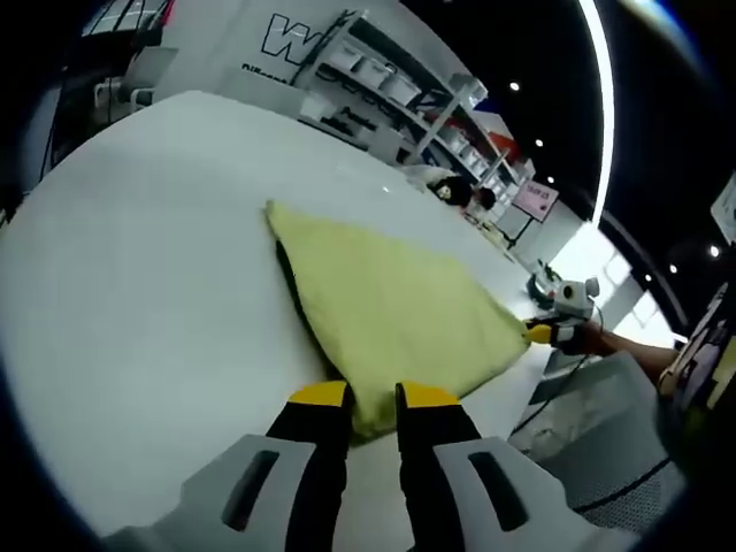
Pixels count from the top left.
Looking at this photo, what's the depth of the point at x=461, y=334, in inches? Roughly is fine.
9
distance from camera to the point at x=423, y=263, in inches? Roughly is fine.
13
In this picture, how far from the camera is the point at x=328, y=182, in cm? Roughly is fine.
40
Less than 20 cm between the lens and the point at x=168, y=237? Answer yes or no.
yes
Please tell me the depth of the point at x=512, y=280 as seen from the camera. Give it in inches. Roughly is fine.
33
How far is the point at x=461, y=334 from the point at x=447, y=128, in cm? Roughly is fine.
338
